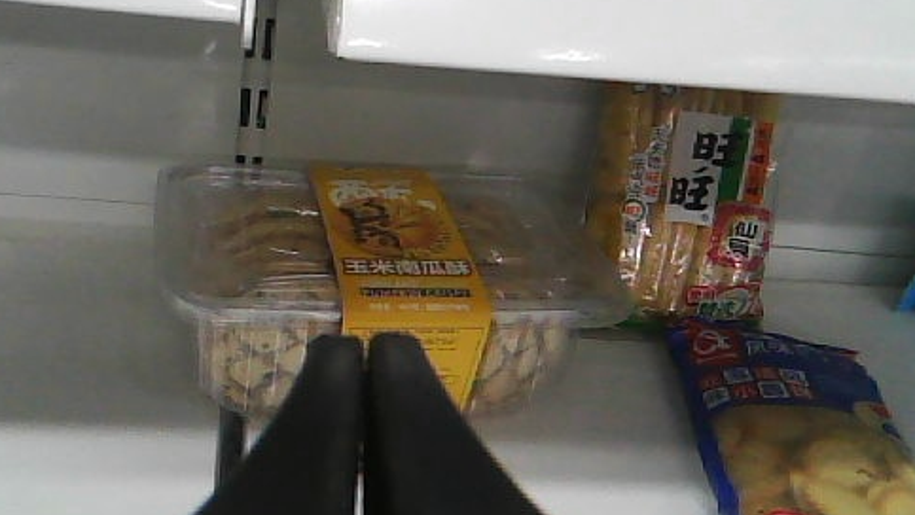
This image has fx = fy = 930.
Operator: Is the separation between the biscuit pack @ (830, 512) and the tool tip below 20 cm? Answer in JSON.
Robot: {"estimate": false}
